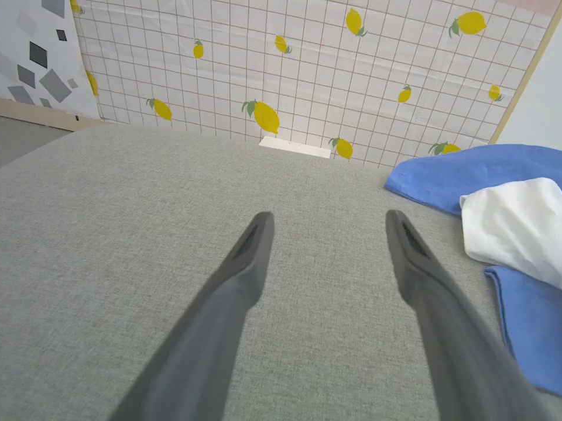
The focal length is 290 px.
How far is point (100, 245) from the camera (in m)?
0.216
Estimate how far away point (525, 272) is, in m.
0.260
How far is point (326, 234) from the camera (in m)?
0.264
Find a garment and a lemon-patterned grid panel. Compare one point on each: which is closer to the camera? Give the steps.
Garment: at (561, 234), depth ≈ 24.3 cm
Lemon-patterned grid panel: at (308, 76), depth ≈ 81.8 cm
Comparison: 24.3 < 81.8
Closer: garment
